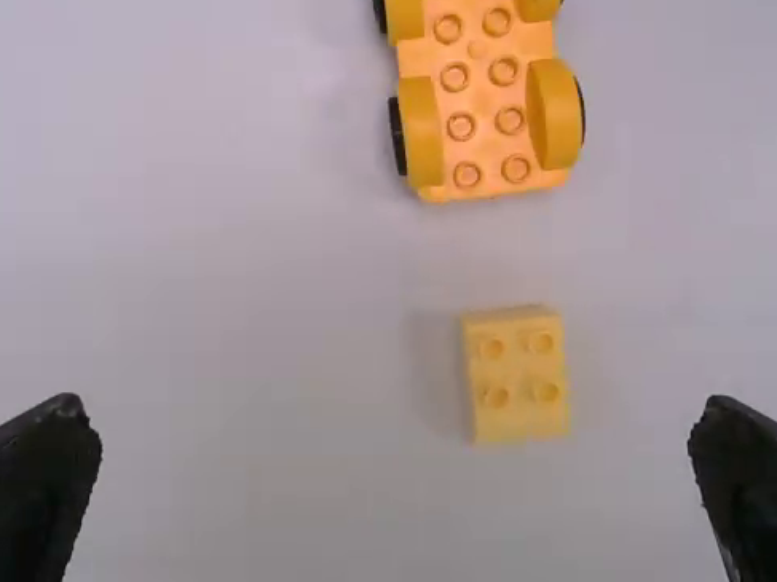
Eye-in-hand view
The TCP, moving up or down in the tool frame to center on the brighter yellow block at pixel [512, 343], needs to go 58 millimeters down.
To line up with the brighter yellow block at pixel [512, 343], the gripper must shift right.
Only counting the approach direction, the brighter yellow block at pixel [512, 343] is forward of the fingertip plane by 93 millimeters.
